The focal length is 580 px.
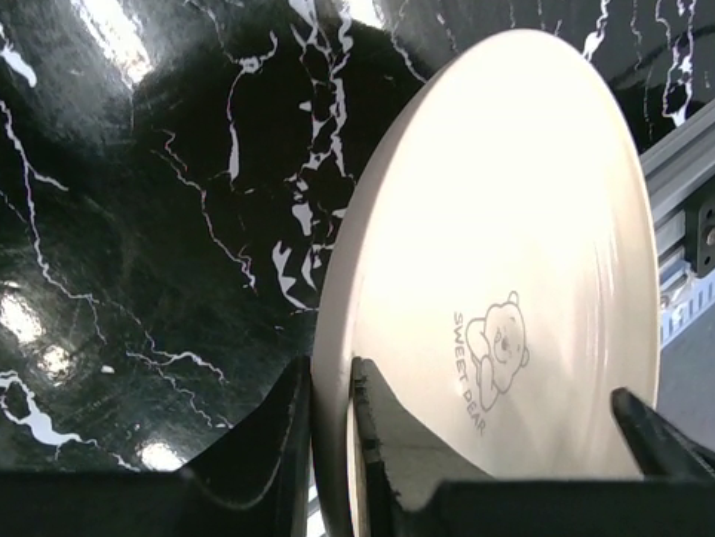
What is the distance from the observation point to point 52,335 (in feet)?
0.638

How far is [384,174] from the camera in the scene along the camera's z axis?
0.430ft

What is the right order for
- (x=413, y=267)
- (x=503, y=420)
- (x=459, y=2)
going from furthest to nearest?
(x=459, y=2) > (x=503, y=420) > (x=413, y=267)

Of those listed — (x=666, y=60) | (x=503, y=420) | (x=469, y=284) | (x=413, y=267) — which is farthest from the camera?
(x=666, y=60)

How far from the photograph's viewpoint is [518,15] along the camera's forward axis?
246mm

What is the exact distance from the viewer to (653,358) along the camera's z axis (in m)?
0.255

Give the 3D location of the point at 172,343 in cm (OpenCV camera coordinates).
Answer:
(-7.1, 2.9, 22.0)

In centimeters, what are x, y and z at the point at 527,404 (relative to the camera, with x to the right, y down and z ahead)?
(6.4, 5.1, 21.6)

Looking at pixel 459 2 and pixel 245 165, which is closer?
pixel 245 165

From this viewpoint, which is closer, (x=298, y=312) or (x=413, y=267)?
(x=413, y=267)

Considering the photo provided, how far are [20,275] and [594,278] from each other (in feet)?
0.704

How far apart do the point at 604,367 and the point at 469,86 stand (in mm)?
149

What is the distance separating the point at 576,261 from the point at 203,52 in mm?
158

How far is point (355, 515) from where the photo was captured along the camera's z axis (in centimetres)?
12.4

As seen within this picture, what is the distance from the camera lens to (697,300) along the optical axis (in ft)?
1.400

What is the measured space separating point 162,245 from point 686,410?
0.486 meters

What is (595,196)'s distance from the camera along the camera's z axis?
0.230 metres

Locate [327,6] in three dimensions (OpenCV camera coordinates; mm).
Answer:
(-11, -90, 202)

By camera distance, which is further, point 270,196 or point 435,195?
point 270,196

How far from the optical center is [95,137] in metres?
0.179

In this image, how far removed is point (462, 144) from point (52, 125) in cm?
12.1

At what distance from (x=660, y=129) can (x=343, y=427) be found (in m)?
0.293

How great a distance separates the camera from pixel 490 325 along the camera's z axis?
196 millimetres
